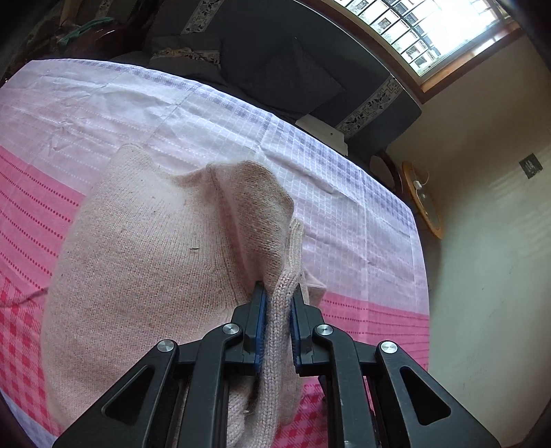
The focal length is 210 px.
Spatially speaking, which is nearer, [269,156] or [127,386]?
[127,386]

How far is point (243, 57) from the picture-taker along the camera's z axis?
73.7cm

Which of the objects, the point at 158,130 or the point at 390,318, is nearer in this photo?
the point at 158,130

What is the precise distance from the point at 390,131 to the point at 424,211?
1.614ft

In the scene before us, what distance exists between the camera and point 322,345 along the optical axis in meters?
0.074

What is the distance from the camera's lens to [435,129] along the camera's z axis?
3.360 feet

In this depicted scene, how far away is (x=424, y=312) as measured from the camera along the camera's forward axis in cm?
42.4

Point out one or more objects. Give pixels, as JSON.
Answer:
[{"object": "beige knitted wool sweater", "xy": [144, 247]}]

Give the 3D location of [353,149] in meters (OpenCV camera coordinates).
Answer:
(0.462, -0.502, 1.143)

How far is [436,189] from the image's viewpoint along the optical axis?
132.9 centimetres

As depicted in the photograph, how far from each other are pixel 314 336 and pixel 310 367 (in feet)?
0.047

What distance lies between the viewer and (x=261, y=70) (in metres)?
0.767

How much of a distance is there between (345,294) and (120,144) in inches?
14.86

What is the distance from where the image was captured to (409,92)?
2.945ft

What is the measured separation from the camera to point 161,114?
239mm

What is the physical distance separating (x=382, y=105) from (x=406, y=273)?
0.942 metres

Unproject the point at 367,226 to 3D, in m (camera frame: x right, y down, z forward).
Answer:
(0.181, -0.013, 0.395)

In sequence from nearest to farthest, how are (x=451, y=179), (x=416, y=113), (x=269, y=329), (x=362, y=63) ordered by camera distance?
(x=269, y=329), (x=362, y=63), (x=416, y=113), (x=451, y=179)
